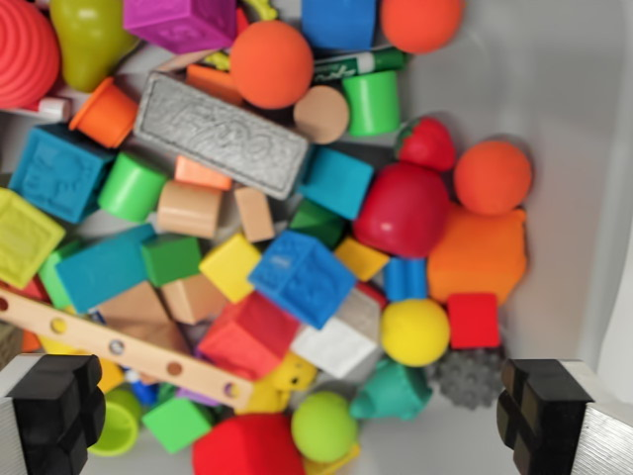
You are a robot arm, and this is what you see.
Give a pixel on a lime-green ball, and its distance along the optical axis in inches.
(323, 427), 17.6 in
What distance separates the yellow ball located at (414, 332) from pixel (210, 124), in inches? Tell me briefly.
About 9.3 in, straight-line.
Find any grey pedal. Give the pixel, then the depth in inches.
I don't see the grey pedal anywhere in the frame.
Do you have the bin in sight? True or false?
true
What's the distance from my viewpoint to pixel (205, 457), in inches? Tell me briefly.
Estimated at 17.9 in.
